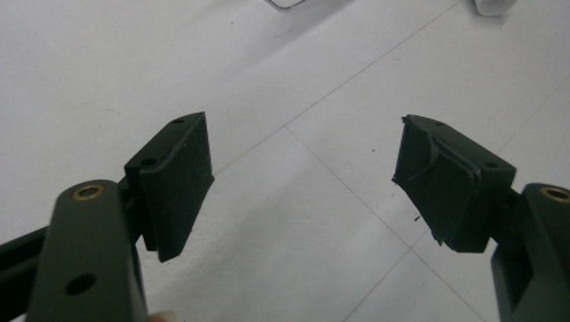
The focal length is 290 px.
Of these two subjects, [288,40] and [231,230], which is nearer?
[231,230]

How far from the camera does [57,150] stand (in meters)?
0.159

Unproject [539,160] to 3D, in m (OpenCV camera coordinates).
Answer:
(0.142, -0.001, 0.161)

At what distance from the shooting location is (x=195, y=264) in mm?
133

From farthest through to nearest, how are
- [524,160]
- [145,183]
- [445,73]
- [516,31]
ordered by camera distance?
1. [516,31]
2. [445,73]
3. [524,160]
4. [145,183]

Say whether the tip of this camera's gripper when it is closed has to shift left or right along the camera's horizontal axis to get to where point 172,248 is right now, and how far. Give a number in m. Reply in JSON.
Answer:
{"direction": "left", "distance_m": 0.037}

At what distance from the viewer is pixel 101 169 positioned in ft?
0.505

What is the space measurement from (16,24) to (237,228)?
0.218m

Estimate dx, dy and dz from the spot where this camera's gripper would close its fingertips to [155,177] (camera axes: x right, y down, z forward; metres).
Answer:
(-0.038, 0.009, -0.033)

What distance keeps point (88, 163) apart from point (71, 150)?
1.3 centimetres

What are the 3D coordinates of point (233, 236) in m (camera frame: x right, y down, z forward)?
(-0.025, 0.036, 0.139)

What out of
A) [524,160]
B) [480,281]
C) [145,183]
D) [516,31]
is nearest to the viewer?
[145,183]

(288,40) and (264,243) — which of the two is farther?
(288,40)

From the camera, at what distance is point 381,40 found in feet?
0.665

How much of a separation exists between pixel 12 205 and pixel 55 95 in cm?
7.0

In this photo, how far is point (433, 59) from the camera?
195 millimetres

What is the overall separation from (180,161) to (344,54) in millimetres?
150

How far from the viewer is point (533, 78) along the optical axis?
189mm

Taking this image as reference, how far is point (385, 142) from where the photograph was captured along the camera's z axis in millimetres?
165

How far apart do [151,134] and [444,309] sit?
0.170 m

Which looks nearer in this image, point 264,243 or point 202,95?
point 264,243

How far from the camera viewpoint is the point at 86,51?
0.193 meters

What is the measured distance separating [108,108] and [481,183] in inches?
7.40

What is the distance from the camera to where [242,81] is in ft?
0.604

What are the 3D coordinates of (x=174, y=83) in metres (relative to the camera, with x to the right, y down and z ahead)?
(-0.070, -0.049, 0.182)

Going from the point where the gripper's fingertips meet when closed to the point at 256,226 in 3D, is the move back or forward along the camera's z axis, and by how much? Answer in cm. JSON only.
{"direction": "forward", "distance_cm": 3.4}

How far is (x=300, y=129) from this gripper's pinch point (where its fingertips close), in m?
0.062
